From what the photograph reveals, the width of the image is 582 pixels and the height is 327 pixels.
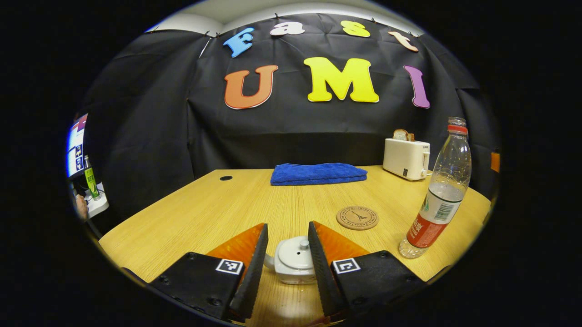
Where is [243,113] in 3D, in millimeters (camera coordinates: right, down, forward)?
(-223, -288, 642)

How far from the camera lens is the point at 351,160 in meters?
0.613

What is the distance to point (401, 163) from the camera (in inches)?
16.66

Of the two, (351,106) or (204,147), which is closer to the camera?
(351,106)

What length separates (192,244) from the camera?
17.2 centimetres

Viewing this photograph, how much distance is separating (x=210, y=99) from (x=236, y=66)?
0.274 meters

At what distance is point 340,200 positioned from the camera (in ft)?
1.133

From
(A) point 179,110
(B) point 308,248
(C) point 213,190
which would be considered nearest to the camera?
(B) point 308,248

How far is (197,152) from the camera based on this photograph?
0.708m

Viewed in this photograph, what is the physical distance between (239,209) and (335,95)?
0.628m

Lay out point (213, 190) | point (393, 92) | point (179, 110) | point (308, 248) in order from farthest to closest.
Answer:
point (179, 110) > point (393, 92) > point (213, 190) > point (308, 248)

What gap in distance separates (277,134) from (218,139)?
0.321m

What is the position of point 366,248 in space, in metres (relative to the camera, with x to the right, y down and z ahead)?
(0.121, 0.146, 0.168)

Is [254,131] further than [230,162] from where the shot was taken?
No

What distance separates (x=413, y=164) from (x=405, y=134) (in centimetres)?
14.5

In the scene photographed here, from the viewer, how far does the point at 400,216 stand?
0.744 feet

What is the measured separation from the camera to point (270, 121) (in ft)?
2.059

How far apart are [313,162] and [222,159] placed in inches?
18.61

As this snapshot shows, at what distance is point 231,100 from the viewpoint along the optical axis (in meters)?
0.642

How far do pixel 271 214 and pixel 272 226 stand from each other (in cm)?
4.7

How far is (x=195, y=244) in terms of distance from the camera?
0.574ft

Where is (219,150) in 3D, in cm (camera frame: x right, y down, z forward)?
(-36.6, -9.4, 70.2)

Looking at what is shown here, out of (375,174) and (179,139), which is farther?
(179,139)
